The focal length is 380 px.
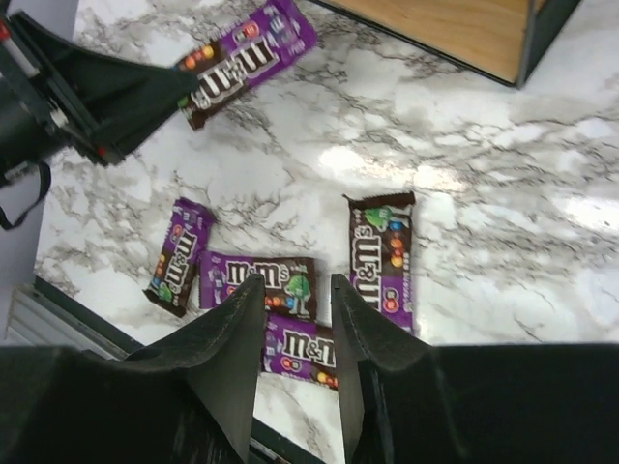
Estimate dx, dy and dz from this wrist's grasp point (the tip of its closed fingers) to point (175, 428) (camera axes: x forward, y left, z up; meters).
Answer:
(-0.090, 0.015, -0.011)

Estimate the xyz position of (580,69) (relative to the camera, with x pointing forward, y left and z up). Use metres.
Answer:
(0.267, -0.191, 0.117)

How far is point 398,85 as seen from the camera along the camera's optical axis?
324mm

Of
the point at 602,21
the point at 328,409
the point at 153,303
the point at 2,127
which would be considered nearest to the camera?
the point at 2,127

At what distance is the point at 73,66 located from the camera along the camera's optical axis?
0.858ft

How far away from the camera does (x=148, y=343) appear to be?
0.47 meters

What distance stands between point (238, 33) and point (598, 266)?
30.9 cm

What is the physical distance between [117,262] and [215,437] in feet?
1.55

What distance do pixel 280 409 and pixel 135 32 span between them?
478mm

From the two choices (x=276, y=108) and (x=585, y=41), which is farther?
(x=276, y=108)

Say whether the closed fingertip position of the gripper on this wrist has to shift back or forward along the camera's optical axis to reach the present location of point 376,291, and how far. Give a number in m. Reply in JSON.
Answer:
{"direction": "forward", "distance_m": 0.169}

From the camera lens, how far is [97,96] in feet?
0.84

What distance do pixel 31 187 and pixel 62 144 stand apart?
0.38 metres

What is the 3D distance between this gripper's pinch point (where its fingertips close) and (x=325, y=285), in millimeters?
212

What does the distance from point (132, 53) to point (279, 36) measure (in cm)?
28.8

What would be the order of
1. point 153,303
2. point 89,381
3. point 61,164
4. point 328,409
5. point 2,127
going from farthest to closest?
point 61,164, point 153,303, point 328,409, point 2,127, point 89,381

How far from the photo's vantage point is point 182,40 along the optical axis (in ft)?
1.43

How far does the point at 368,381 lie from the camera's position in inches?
2.44

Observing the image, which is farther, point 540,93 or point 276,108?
point 276,108

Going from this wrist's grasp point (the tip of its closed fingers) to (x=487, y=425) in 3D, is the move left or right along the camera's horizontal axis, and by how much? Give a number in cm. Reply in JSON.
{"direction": "right", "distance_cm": 2.0}

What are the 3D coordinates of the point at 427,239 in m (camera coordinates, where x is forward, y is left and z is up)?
(0.316, -0.096, -0.004)

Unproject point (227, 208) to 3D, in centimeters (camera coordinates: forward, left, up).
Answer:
(40.8, 9.0, 2.8)

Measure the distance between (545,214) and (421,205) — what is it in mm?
91

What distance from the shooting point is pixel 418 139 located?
0.32m

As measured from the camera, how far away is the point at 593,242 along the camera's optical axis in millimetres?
265

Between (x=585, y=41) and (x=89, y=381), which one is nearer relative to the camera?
(x=89, y=381)

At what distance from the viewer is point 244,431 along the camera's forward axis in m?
0.11
